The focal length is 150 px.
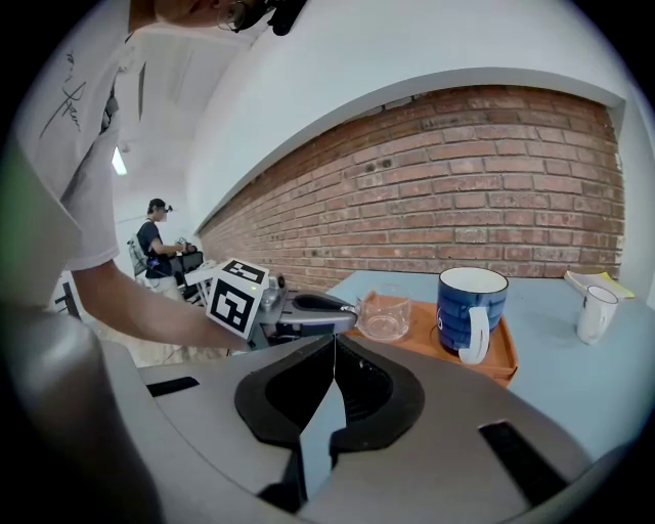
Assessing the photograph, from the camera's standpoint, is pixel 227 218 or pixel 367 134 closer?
pixel 367 134

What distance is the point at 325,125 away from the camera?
529mm

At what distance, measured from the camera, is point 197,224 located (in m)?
2.33

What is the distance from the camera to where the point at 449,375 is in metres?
0.05

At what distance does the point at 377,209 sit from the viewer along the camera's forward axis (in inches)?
23.60

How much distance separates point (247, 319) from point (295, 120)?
2.606 ft

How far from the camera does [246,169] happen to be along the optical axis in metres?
0.85

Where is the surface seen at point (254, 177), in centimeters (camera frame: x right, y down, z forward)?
(-57.8, -60.5, 96.9)

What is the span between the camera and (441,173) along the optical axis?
42.5 centimetres

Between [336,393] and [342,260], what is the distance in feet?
2.02

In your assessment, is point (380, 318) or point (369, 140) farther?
point (369, 140)

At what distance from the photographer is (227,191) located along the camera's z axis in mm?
1102

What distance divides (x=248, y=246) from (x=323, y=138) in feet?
3.81

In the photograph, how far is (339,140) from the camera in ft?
1.96

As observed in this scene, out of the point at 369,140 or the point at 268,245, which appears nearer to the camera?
the point at 369,140

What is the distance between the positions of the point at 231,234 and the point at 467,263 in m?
2.03

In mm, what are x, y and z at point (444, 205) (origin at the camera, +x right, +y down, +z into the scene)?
(381, -193, 452)

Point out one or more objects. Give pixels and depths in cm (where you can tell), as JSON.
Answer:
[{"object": "blue mug", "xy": [471, 308], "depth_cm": 11.1}, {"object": "glass cup", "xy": [385, 316]}]
